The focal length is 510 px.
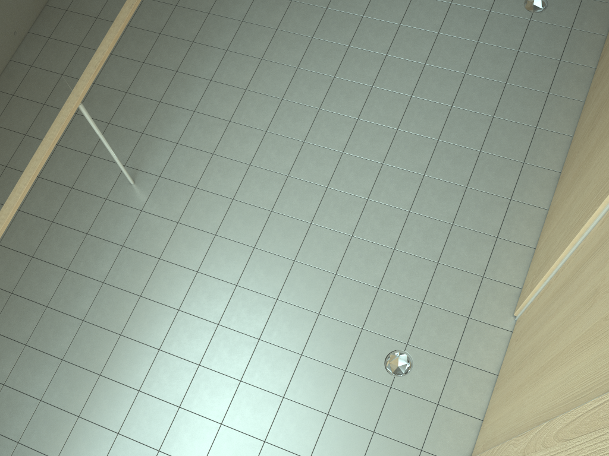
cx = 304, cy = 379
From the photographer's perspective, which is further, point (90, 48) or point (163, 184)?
point (90, 48)

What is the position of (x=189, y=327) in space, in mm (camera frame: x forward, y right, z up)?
(3618, -824, 370)

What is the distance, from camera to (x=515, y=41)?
13.1 ft

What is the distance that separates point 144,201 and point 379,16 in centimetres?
248

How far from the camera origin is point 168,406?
3.48 m

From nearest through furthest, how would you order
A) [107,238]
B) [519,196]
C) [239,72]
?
[519,196] < [107,238] < [239,72]

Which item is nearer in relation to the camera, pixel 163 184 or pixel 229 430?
pixel 229 430

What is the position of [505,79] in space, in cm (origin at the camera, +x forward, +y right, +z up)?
(390, 155, 232)

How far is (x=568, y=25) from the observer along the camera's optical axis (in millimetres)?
3969

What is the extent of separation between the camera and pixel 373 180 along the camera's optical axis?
12.4 feet

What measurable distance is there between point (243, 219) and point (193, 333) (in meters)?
0.96

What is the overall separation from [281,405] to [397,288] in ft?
3.80

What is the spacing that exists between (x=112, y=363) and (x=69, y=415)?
460mm

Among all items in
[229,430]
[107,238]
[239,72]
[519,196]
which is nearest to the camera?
[229,430]

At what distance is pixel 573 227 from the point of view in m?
2.57

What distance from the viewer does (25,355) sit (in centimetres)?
369

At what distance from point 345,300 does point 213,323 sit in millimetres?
958

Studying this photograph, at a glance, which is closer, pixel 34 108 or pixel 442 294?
pixel 442 294

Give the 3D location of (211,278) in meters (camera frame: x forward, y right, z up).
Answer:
(3.70, -0.68, 0.74)

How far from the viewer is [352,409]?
335 centimetres

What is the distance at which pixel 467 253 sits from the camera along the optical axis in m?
3.55

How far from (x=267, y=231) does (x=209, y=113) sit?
121 centimetres

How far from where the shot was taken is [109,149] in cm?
361
